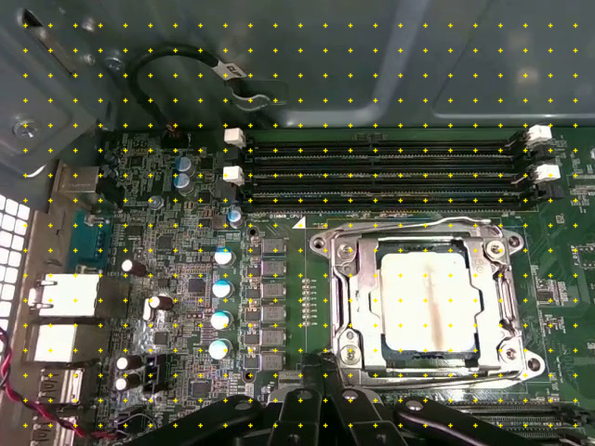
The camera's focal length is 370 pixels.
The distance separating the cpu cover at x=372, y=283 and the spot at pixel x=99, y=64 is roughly 14.5 cm.
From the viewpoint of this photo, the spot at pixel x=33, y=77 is 11.4 cm away.
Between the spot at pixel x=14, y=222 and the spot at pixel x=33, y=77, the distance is 5.6 cm.
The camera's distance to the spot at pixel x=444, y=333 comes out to 15.8 cm.
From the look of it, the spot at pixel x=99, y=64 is 14.3 cm from the camera.
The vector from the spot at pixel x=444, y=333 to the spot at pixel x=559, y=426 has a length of 5.9 cm.
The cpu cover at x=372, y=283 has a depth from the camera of 16.6 cm.
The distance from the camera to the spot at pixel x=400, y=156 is 18.8 cm.
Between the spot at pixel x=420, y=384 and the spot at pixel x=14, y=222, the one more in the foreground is the spot at pixel x=14, y=222.
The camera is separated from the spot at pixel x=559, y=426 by 15.1 cm.
